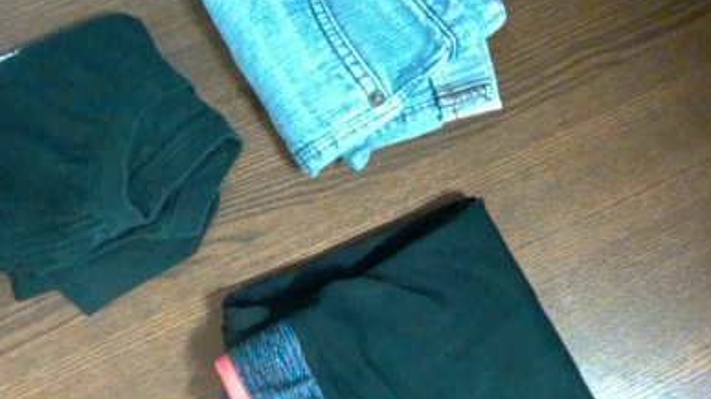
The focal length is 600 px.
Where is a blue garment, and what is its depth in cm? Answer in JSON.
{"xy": [355, 8], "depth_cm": 35.0}
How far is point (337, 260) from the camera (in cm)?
36.2
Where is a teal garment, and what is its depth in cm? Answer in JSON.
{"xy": [78, 148], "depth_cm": 33.7}
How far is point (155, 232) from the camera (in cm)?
33.9
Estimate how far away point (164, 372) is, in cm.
35.0
